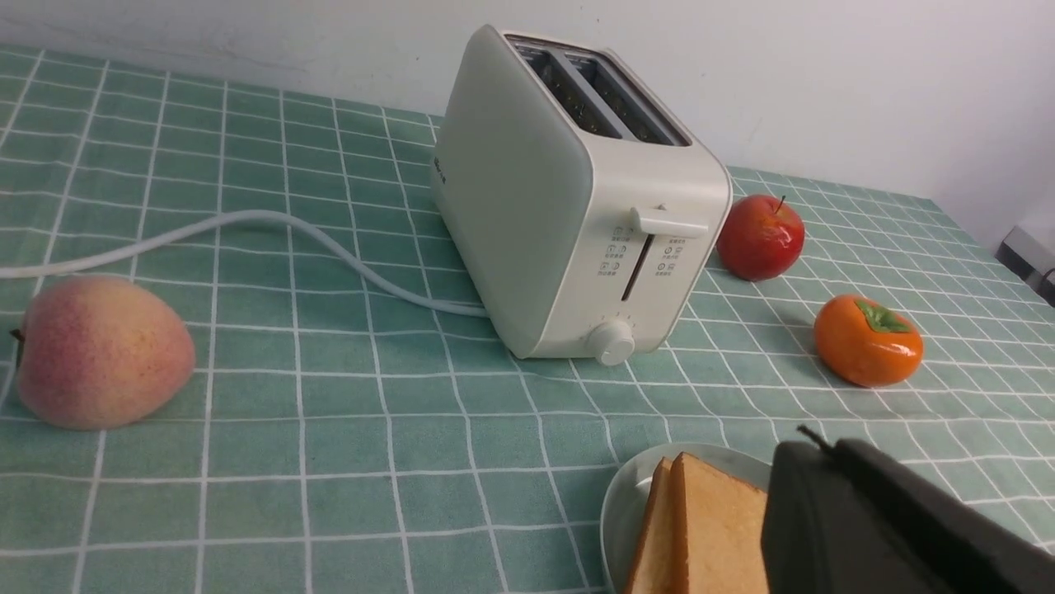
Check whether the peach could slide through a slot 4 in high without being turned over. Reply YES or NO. YES
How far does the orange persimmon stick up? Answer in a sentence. Its top is 2.6 in up.
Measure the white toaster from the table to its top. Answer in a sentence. It's 6.6 in tall.
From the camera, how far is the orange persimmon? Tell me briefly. Close to 24.1 in.
